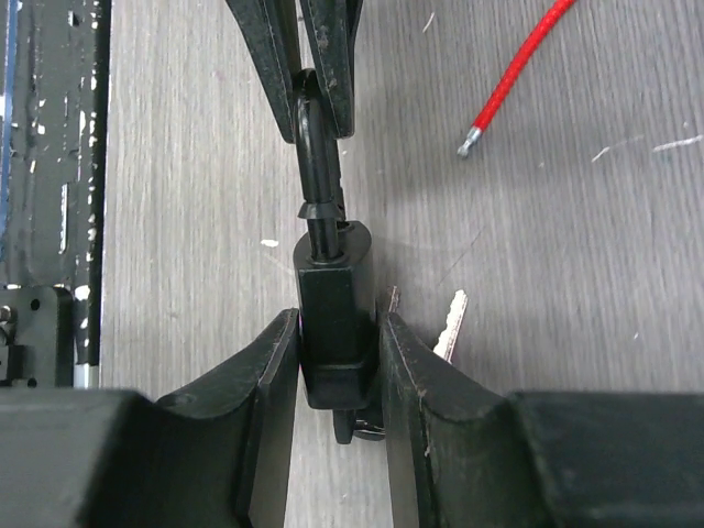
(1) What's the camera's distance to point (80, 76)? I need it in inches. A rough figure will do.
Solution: 10 in.
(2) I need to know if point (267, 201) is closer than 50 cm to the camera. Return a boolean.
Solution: True
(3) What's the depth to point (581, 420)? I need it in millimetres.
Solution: 33 mm.
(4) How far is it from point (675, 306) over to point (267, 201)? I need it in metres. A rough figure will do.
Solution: 0.17 m.
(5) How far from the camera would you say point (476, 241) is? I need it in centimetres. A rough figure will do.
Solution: 18 cm.
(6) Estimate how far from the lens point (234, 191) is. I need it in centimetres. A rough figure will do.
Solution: 21 cm.
